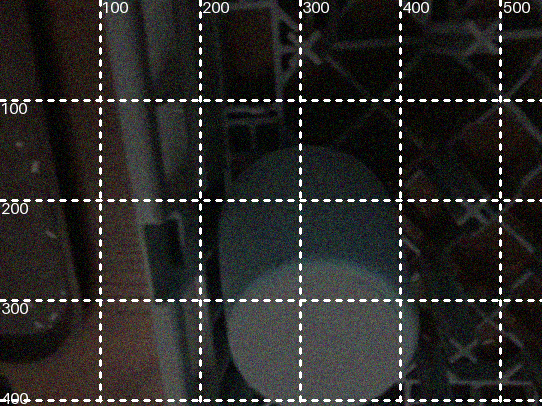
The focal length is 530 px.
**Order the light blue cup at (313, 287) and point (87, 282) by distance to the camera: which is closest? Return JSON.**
{"value": "light blue cup at (313, 287)"}

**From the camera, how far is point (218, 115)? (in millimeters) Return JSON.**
{"value_mm": 240}

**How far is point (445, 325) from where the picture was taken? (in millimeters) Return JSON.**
{"value_mm": 201}

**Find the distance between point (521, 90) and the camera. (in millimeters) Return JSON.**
{"value_mm": 242}

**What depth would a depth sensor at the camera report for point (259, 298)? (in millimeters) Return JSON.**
{"value_mm": 150}

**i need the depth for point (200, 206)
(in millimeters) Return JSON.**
{"value_mm": 226}

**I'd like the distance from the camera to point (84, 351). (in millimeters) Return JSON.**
{"value_mm": 323}

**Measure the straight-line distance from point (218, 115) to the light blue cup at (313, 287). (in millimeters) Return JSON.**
{"value_mm": 117}

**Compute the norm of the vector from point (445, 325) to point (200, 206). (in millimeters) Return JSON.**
{"value_mm": 109}

